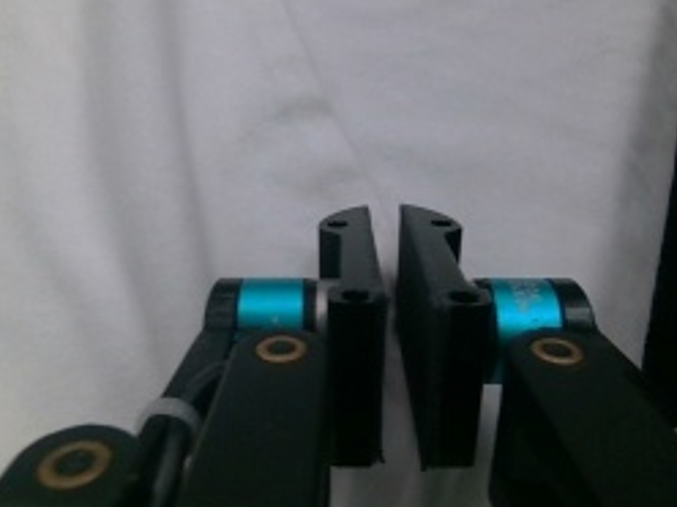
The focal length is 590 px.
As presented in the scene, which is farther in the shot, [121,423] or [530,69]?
[530,69]

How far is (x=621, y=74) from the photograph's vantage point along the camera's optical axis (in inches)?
5.78

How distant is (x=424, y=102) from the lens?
0.141 metres

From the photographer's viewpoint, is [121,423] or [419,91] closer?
[121,423]

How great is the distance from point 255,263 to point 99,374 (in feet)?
0.115

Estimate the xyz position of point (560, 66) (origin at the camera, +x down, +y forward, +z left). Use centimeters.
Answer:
(-4.7, 14.8, -5.5)

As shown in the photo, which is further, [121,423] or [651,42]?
[651,42]

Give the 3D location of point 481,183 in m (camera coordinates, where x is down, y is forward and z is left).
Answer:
(-0.015, 0.129, -0.031)

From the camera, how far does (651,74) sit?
0.486 feet

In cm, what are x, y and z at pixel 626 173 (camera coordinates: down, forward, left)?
(-1.8, 13.3, -6.4)

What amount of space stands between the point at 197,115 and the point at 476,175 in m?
0.065

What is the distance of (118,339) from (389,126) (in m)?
0.075

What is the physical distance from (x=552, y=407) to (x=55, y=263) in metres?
0.098

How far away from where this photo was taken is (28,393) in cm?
10.5

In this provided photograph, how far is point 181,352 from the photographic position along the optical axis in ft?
0.358

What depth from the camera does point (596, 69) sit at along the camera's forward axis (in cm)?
14.8

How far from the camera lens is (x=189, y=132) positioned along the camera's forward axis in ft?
0.446

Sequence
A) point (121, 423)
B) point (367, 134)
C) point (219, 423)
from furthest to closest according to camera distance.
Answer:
point (367, 134)
point (121, 423)
point (219, 423)

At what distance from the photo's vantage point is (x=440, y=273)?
8.5cm

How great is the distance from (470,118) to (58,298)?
0.320 feet

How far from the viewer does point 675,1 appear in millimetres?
164

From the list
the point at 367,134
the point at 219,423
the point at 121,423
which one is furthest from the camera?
the point at 367,134
